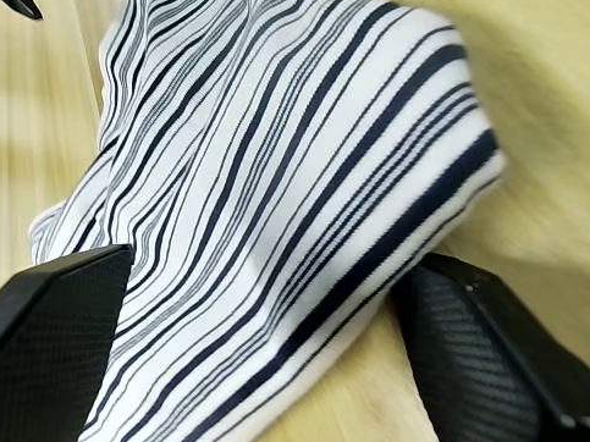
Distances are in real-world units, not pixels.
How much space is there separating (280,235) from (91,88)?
23.4 centimetres

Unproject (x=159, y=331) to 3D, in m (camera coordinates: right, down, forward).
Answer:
(-0.055, 0.044, 0.144)

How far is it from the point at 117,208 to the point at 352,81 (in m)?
0.142

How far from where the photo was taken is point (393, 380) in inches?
3.50

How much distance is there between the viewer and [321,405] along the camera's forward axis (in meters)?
0.099

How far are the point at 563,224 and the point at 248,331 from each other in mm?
85

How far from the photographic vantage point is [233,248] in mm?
126

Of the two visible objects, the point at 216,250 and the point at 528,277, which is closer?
the point at 528,277

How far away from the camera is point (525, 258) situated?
8.1 cm

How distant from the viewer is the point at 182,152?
0.531 feet

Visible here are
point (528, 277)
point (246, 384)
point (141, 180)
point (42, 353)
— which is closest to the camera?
point (42, 353)

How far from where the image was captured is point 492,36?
9.3 cm

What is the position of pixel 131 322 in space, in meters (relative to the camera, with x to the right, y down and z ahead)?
(-0.072, 0.045, 0.156)

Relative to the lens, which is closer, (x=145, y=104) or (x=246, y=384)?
(x=246, y=384)

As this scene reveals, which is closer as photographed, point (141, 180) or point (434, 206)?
point (434, 206)

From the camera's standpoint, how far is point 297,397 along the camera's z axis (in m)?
0.103

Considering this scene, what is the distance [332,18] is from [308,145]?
0.039 metres

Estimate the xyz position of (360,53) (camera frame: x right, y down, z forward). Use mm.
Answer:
(17, -43, 99)

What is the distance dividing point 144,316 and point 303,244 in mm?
90

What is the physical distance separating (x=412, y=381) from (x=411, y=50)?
7.7 cm

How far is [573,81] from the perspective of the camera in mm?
83

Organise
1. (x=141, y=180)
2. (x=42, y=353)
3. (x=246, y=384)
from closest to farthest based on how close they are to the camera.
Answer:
(x=42, y=353)
(x=246, y=384)
(x=141, y=180)

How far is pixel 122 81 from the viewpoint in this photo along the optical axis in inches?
8.14
